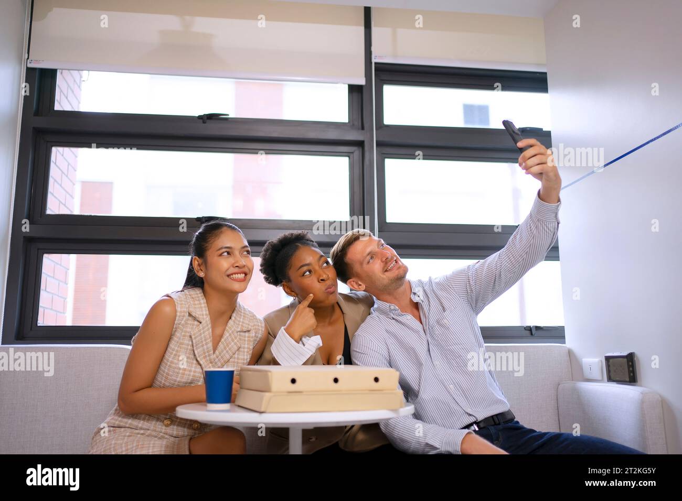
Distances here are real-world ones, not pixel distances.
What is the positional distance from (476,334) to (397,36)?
179 centimetres

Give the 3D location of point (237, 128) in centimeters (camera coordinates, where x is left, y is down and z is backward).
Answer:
(53, -63, -289)

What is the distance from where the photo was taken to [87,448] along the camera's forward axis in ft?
6.87

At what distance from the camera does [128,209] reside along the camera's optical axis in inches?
110

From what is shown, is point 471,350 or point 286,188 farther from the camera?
point 286,188

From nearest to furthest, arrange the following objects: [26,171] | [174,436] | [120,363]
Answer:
[174,436], [120,363], [26,171]

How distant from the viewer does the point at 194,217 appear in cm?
282

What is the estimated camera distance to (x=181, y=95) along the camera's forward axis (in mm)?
2934

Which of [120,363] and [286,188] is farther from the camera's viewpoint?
[286,188]

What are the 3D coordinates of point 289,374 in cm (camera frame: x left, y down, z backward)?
(12, 29, -128)

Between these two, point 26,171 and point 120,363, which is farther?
point 26,171

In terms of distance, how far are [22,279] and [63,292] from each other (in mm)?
190

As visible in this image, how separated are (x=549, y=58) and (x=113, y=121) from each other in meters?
2.22

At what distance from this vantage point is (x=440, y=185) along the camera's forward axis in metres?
3.09

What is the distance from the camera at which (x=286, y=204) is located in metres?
2.93

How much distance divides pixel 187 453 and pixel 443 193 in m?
1.96

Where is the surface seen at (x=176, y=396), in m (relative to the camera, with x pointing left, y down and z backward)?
(0.47, 0.42, -1.60)

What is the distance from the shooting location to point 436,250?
298 centimetres

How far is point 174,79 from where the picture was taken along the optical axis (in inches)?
116

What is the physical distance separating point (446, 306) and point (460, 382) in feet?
0.94

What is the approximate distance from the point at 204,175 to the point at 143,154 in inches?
13.0

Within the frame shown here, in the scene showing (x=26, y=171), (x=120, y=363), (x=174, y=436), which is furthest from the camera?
(x=26, y=171)
